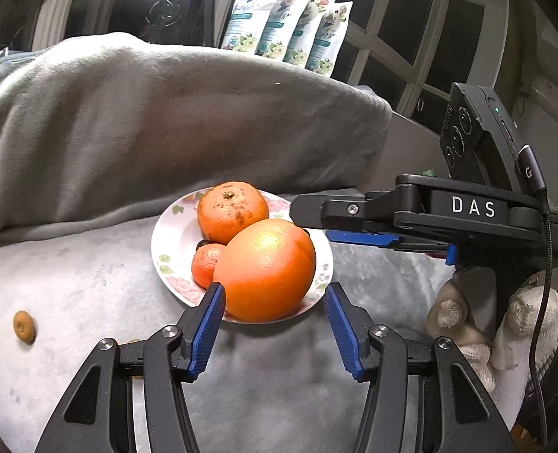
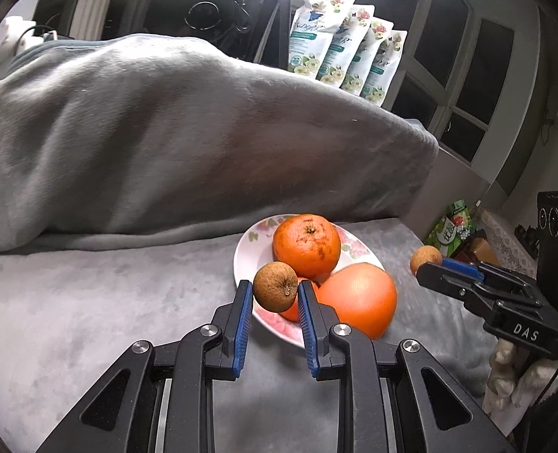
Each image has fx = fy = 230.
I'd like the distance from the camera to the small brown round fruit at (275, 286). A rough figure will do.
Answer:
11 centimetres from the camera.
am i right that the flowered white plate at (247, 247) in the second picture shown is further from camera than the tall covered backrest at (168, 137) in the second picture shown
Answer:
Yes.
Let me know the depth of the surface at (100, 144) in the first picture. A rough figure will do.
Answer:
Close to 16 centimetres.
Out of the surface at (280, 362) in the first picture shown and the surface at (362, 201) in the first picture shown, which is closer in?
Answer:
The surface at (362, 201) in the first picture shown is the nearer one.
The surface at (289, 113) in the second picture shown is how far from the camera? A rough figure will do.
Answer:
Close to 21 centimetres.
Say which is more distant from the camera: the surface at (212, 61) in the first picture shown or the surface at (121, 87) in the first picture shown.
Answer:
The surface at (212, 61) in the first picture shown is further away.
